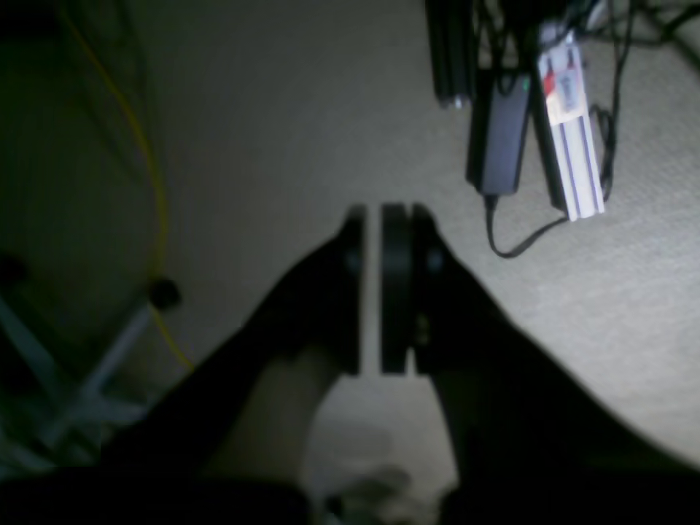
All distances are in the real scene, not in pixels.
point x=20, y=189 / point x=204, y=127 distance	0.514 metres
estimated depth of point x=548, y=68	0.614 metres
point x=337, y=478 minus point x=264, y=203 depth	0.349 metres
